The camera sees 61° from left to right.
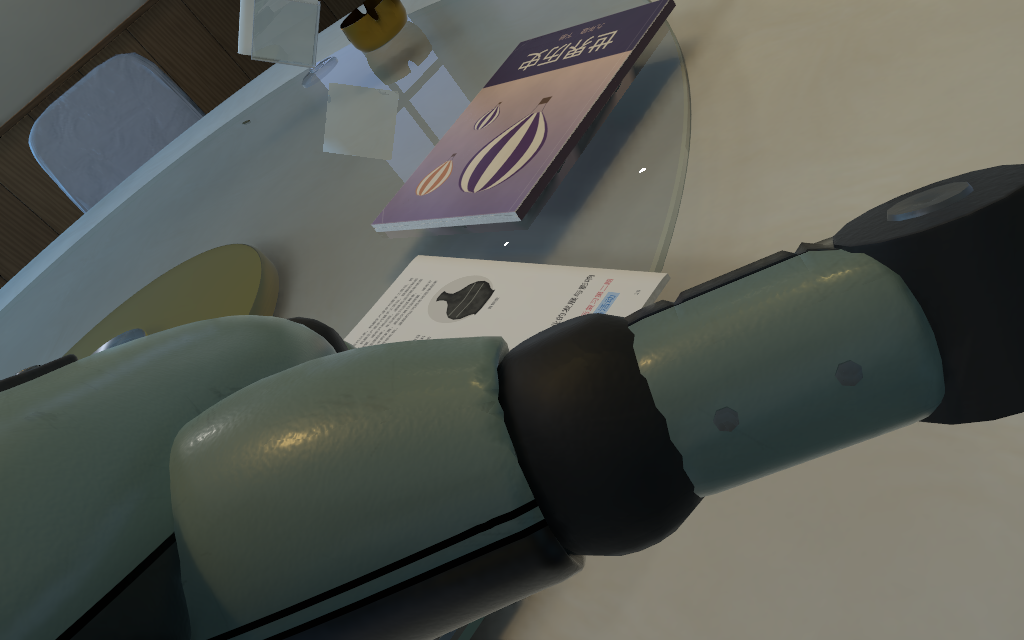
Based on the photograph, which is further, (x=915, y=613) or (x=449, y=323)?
(x=449, y=323)

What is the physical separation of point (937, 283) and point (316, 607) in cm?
5.8

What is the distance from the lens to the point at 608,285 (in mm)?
514

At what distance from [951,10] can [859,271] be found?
0.618m

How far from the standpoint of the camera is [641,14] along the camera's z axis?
761mm

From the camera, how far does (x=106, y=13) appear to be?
396.0 cm

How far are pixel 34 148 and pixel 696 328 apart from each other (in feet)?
8.304

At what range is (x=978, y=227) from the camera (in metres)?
0.067

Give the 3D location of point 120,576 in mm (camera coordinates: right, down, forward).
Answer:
(-31, 20, 70)

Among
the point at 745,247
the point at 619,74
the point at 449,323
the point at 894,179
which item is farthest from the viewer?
the point at 619,74

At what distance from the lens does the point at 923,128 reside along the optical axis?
0.522 metres

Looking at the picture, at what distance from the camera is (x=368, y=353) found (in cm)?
8.4

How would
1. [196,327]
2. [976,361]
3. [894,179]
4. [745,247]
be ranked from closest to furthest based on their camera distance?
[976,361] → [196,327] → [894,179] → [745,247]

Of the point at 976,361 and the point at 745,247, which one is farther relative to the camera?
the point at 745,247

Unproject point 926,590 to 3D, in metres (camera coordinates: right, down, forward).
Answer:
(0.159, 0.103, 0.335)

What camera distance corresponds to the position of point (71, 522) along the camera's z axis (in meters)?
0.069

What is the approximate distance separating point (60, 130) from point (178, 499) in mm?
2492

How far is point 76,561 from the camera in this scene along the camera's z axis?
67 millimetres

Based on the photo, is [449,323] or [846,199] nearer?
[846,199]

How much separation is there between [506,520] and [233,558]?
0.024m

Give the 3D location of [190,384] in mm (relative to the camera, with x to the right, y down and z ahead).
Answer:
(-35, 7, 95)

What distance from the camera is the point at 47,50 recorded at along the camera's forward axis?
3836 millimetres
